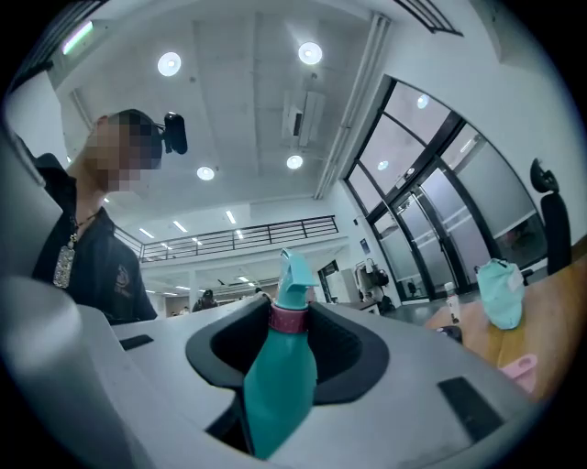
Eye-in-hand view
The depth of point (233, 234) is 4132 millimeters.
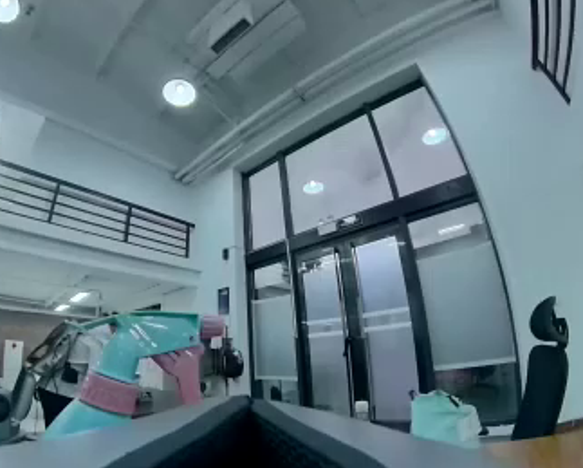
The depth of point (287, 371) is 3385 millimeters.
